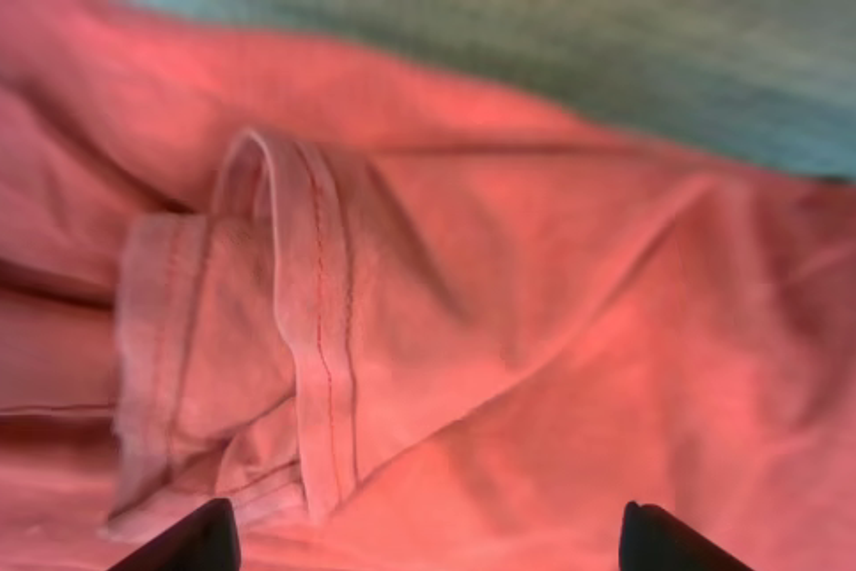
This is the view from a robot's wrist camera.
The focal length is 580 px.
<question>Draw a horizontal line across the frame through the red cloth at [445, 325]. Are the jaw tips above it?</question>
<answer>No.</answer>
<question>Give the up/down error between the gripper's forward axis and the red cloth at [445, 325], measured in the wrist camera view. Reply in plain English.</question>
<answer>In the eye-in-hand camera, the up/down gap between the gripper's aim and the red cloth is 2 millimetres up.</answer>
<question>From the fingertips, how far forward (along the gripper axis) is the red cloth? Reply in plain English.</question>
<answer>In the pointing direction, the distance still to close between the jaws and the red cloth is 74 millimetres.</answer>
